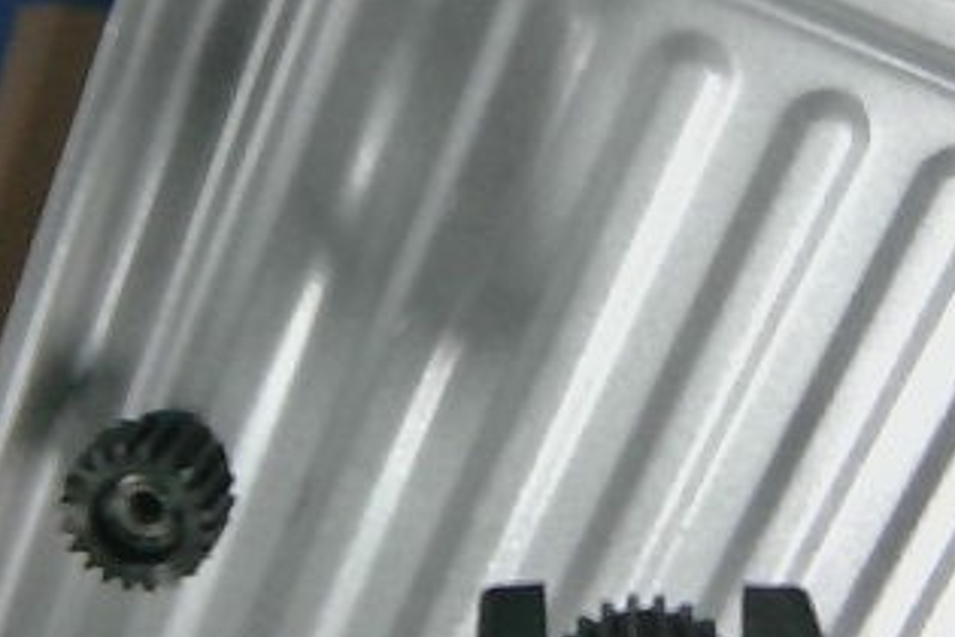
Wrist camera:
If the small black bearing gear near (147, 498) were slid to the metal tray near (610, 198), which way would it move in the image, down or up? up
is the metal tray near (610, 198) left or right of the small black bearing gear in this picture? right
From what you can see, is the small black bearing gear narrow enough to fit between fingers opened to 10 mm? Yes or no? no
